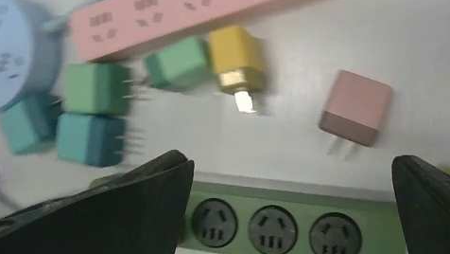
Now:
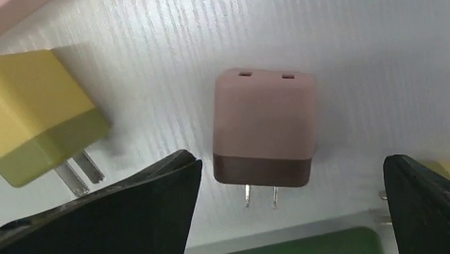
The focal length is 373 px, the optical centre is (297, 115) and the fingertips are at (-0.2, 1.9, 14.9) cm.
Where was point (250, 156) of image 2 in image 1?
[343, 117]
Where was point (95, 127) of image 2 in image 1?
[260, 81]
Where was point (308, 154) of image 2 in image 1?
[378, 127]
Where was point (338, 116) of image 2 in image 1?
[400, 120]
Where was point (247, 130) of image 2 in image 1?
[347, 101]
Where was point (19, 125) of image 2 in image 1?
[238, 58]
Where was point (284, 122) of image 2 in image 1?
[369, 102]
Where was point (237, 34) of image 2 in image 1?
[354, 56]
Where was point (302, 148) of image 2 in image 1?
[375, 121]
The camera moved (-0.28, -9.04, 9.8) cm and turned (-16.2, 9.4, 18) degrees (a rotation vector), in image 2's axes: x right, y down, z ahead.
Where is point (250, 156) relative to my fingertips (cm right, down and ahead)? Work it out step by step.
In image 1: (343, 117)
Lens distortion: small
Without the rotation = (343, 117) rotated by (16.2, -9.4, -18) degrees = (264, 5)
Parallax in y = 5 - 156 = -151 px
Pixels from centre = 5 - 115 = -110 px
Depth = (focal length × move down - pixels from centre × move ahead) / parallax = (373 × (-9.04) - (-110) × 9.8) / (-151) = (-3371.92 - (-1078)) / (-151) = -2293.92 / (-151) = 15.2 cm
Right of the camera = (x - centre x) × depth / focal length = (250 - 297) × 15.2 / 373 = -1.9 cm
Down from the camera = (y - centre y) × depth / focal length = (156 - 115) × 15.2 / 373 = 1.7 cm
Offset = (right, down, depth) - fingertips = (-1.9, 1.7, 15.2) - (-0.2, 1.9, 14.9) = (-1.7, -0.2, 0.3) cm
Between the fingers? yes
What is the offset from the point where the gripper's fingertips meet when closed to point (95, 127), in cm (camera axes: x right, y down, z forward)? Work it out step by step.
In image 1: (260, 81)
Lens distortion: small
Without the rotation = (260, 81) rotated by (16.2, -9.4, -18) degrees = (165, -8)
Parallax in y = -8 - 127 = -135 px
Pixels from centre = -8 - 115 = -123 px
Depth = (focal length × move down - pixels from centre × move ahead) / parallax = (373 × (-9.04) - (-123) × 9.8) / (-135) = (-3371.92 - (-1205.4)) / (-135) = -2166.52 / (-135) = 16.0 cm
Right of the camera = (x - centre x) × depth / focal length = (95 - 297) × 16.0 / 373 = -8.7 cm
Down from the camera = (y - centre y) × depth / focal length = (127 - 115) × 16.0 / 373 = 0.5 cm
Offset = (right, down, depth) - fingertips = (-8.7, 0.5, 16.0) - (-0.2, 1.9, 14.9) = (-8.5, -1.4, 1.1) cm
Between the fingers? no
